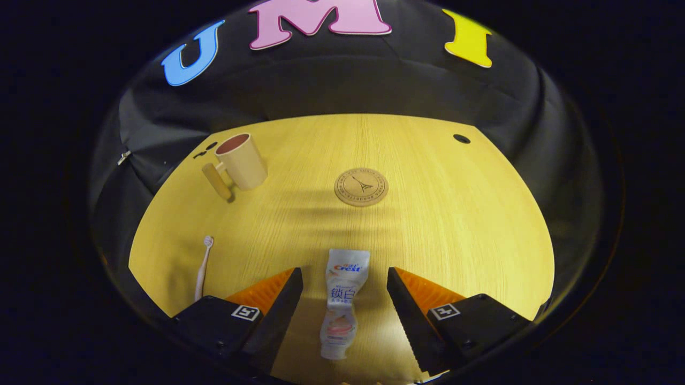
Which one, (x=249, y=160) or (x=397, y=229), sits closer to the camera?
(x=397, y=229)

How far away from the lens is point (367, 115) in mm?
498

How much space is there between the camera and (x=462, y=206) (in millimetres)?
247

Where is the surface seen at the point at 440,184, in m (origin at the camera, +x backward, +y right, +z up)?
(-0.285, 0.181, 0.028)

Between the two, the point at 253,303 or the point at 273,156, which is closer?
the point at 253,303

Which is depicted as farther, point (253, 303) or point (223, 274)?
point (223, 274)

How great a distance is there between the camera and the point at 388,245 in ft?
0.707

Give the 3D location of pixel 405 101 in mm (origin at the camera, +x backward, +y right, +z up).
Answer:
(-431, 193, 334)

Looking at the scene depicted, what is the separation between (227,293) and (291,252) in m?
0.128

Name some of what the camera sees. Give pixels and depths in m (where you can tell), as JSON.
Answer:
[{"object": "white toothpaste tube", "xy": [343, 302]}, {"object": "cup", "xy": [241, 161], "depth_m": 0.252}, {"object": "round cork coaster", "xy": [361, 186], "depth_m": 0.292}]

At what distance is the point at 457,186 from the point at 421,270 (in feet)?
0.652

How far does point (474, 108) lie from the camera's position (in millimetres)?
382

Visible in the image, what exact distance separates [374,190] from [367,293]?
0.183 meters

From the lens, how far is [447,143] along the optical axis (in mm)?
384

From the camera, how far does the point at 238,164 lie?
0.252 m

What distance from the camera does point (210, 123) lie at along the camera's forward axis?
1.608 feet

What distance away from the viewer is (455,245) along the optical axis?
0.663 feet

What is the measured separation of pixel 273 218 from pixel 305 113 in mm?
434
